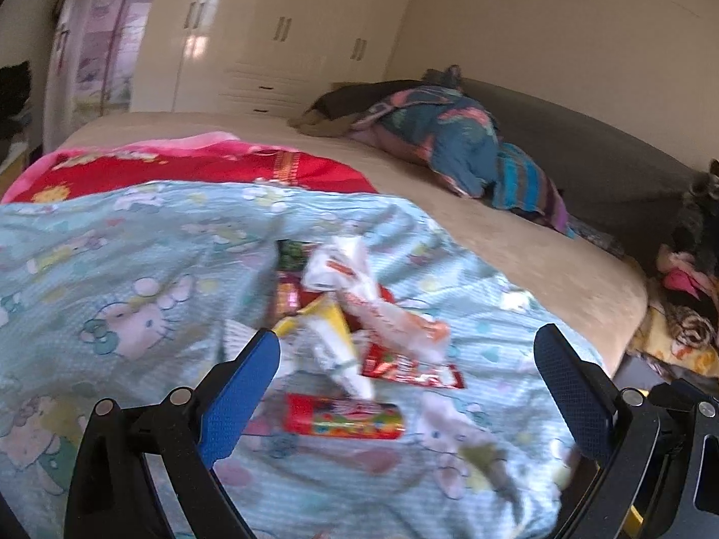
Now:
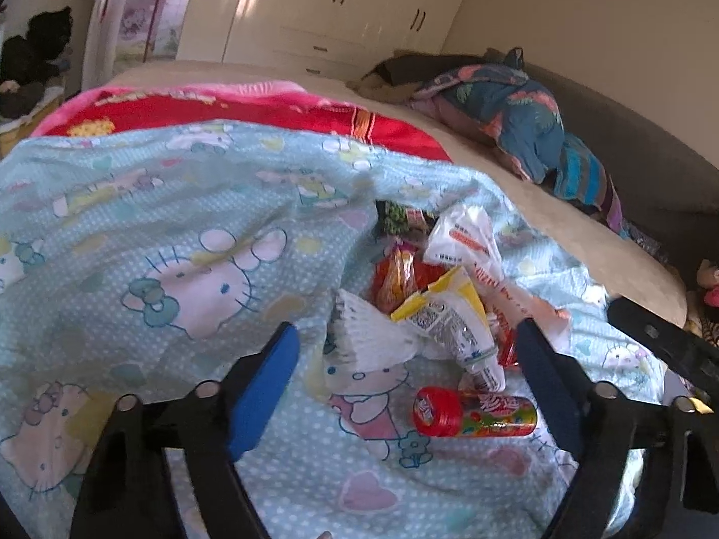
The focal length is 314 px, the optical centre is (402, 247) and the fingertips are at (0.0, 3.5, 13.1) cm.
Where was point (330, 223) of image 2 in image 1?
[229, 265]
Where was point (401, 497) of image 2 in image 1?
[255, 476]
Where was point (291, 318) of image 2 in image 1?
[191, 342]
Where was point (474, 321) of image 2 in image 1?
[334, 338]
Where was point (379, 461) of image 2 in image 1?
[248, 450]
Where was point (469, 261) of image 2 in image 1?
[339, 287]
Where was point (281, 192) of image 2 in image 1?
[199, 242]
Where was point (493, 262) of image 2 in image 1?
[363, 285]
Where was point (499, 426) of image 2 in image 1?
[355, 428]
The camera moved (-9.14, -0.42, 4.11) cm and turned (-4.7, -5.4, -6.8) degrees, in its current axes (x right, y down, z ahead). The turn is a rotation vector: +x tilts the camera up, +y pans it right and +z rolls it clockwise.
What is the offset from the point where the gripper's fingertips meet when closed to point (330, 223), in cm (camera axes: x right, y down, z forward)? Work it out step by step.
Match in image 1: (229, 265)
Lens distortion: too large to triangulate
Depth ≈ 27.4 cm
Right of the camera ≈ -6.5 cm
Down from the camera ≈ -2.2 cm
From the fingertips = (right, down, depth) - fingertips = (-6.5, -2.2, 27.4) - (0.0, 3.5, 13.1) = (-6.5, -5.7, 14.3) cm
Between the fingers? no
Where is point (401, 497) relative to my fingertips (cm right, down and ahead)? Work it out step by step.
Match in image 1: (255, 476)
Lens distortion: too large to triangulate
Depth ≈ 11.9 cm
Right of the camera ≈ -0.1 cm
Down from the camera ≈ 12.4 cm
From the fingertips = (right, down, depth) - fingertips = (-0.1, 12.4, 11.9) - (0.0, 3.5, 13.1) = (-0.1, 8.9, -1.2) cm
Between the fingers? no
